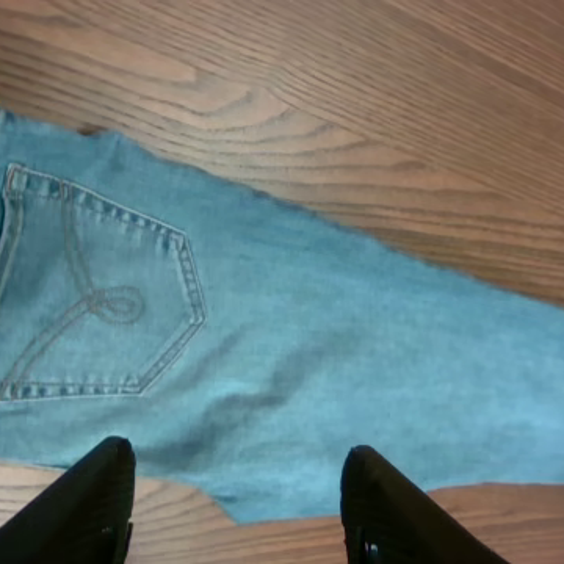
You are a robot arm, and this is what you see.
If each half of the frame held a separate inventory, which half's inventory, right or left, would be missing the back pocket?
right
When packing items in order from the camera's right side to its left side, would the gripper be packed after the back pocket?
no
